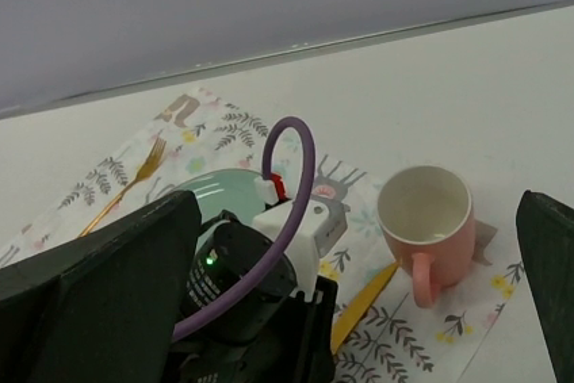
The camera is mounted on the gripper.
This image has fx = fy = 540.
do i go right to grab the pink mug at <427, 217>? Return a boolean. True
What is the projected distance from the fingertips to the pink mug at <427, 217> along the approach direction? Approximately 18.9 centimeters.
